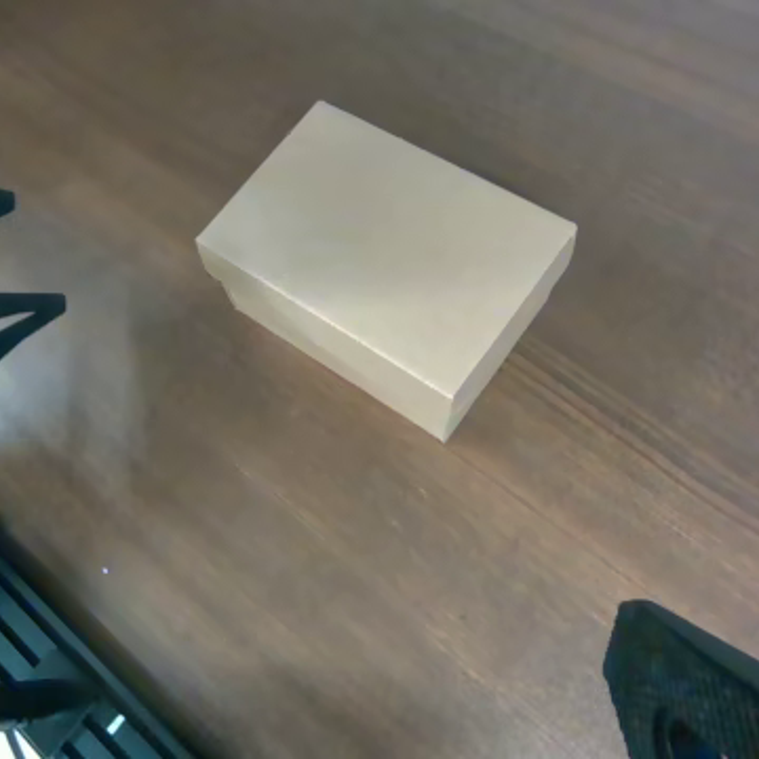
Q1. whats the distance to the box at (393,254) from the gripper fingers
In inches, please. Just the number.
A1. 13.8

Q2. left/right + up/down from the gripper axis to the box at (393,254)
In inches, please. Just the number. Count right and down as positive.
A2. [+2.5, +1.4]

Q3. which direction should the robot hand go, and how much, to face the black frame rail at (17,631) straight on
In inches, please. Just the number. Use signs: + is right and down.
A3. [-7.2, +10.8]

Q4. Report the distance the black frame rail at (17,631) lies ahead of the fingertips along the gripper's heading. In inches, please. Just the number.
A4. 10.7

